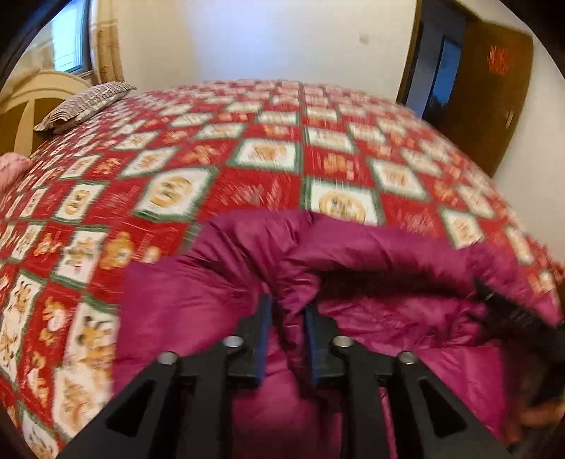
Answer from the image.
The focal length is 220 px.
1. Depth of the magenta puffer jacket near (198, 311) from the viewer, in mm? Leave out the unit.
110
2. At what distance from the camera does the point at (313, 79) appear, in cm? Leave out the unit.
133.7
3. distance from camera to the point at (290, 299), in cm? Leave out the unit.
11.2
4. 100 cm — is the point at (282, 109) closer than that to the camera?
Yes
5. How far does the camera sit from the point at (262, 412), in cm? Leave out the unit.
7.9
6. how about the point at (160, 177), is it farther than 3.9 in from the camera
Yes
